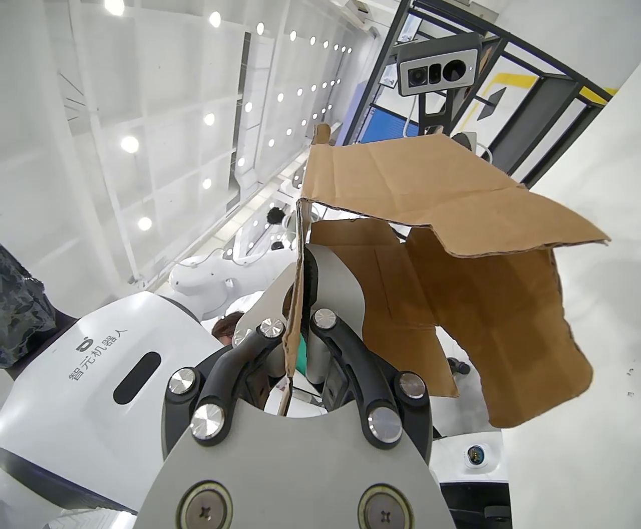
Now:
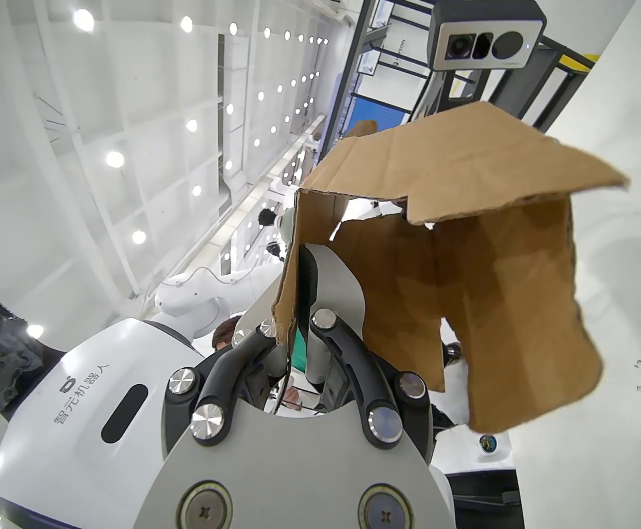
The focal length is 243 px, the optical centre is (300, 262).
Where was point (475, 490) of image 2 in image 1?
[458, 503]
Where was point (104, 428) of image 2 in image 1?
[117, 389]
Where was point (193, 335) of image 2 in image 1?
[202, 316]
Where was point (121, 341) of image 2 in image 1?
[138, 311]
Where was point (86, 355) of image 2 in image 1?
[102, 320]
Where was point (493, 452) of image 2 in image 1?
[480, 464]
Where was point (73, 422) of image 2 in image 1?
[87, 380]
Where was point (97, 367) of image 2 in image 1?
[115, 331]
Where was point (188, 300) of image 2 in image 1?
[202, 281]
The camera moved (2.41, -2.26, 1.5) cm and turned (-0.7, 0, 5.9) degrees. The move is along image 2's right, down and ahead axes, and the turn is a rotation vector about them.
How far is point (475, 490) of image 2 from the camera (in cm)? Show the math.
Match in image 1: (458, 503)
Lens distortion: too large to triangulate
Estimated depth ~ 59.7 cm
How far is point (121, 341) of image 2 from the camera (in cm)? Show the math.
Match in image 1: (138, 311)
Lens distortion: small
Without the rotation = (138, 311) rotated by (0.7, 0, -5.9) degrees = (144, 324)
Shift in x = 144 - 121 = 23 px
Pixels from centre = 144 - 300 = -156 px
Depth = (focal length * move right - pixels from centre * move ahead) / shift = (243 * 2.41 - (-156) * 1.5) / 23 = (585.63 - (-234)) / 23 = 819.63 / 23 = 35.6 cm
